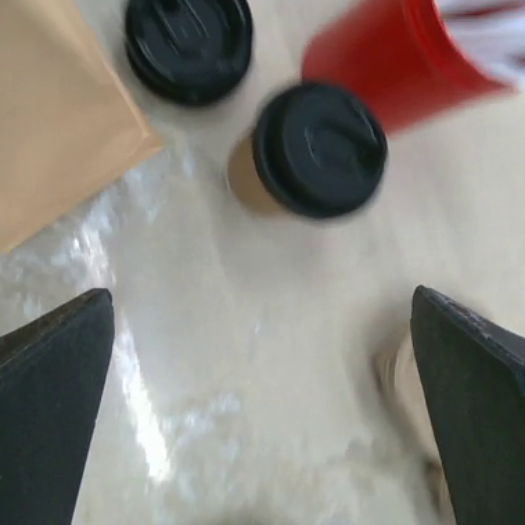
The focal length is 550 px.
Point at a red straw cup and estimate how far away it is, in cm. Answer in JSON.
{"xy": [389, 51], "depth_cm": 34.0}
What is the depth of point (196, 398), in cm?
38.2
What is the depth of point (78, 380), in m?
0.120
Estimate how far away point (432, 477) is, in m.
0.456
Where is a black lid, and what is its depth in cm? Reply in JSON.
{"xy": [190, 21], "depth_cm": 37.5}
